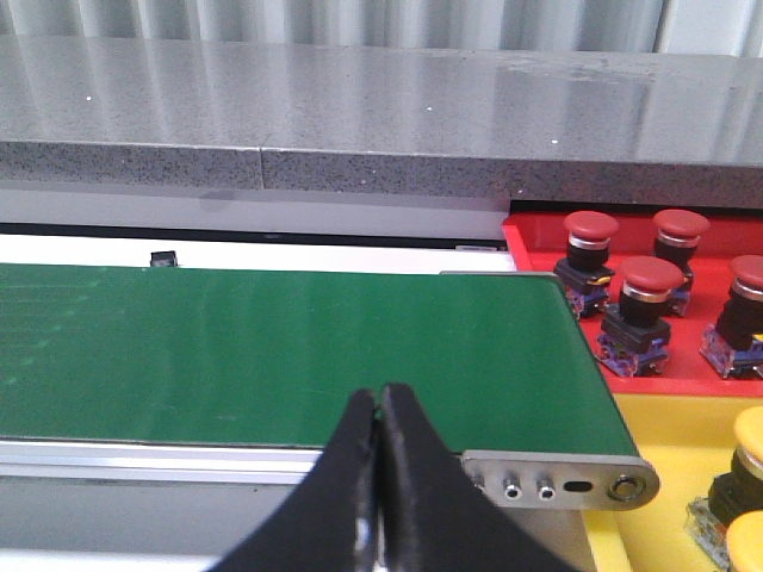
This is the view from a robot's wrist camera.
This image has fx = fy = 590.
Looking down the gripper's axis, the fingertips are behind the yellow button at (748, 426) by 11.6 cm.
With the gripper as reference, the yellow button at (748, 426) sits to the right.
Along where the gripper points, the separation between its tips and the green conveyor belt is 16.6 cm.
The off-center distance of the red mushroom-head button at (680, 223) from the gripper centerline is 21.2 cm right.
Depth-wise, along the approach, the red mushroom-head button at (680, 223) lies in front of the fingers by 31.5 cm.
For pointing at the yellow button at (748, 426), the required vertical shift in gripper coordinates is down.
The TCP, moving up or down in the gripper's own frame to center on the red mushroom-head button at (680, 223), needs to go 4.6 cm down.
